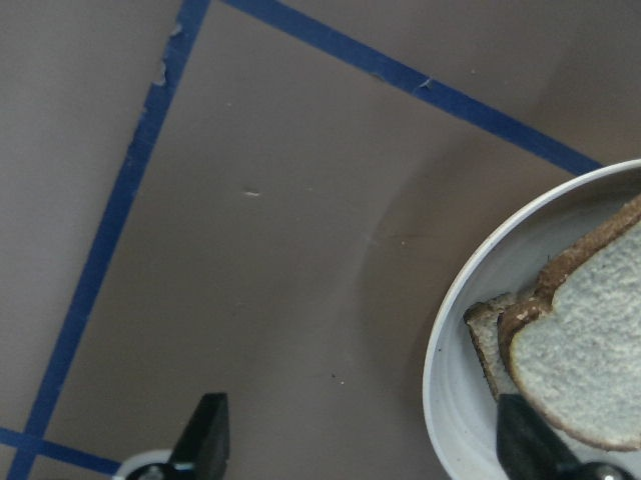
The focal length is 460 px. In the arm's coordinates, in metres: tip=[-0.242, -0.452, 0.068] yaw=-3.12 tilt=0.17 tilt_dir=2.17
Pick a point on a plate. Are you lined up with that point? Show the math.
Plate: at (459, 405)
Where the gripper would land: (334, 318)
Gap right in the image ≈ 0.063 m
Gap up in the image ≈ -0.047 m
Image right, in the arm's axes = (cos(yaw), sin(yaw)) = (cos(-3.12), sin(-3.12)) = (-1.000, -0.022)
Image up, in the arm's axes = (-sin(yaw), cos(yaw)) = (0.022, -1.000)
Move = gap right × image right + gap up × image up = 0.063 × (-1.000, -0.022) + (-0.047) × (0.022, -1.000) = (-0.064, 0.046) m
New position = tip + move = (-0.242, -0.452) + (-0.064, 0.046) = (-0.306, -0.406) m
Distance to move = √((-0.064)² + 0.046²) = 0.079 m
Lined up (within 0.02 m)? 0.079 ≥ 0.02, so no
